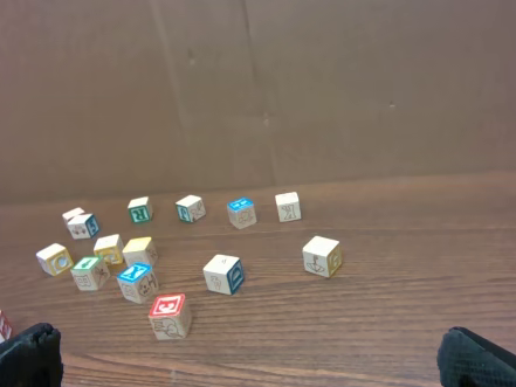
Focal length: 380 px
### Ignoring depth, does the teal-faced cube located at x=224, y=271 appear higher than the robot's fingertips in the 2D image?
Yes

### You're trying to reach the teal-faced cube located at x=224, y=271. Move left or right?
Left

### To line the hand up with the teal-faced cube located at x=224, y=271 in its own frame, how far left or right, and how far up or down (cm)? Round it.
4 cm to the left and 15 cm down

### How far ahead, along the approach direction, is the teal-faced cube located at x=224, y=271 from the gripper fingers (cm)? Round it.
26 cm

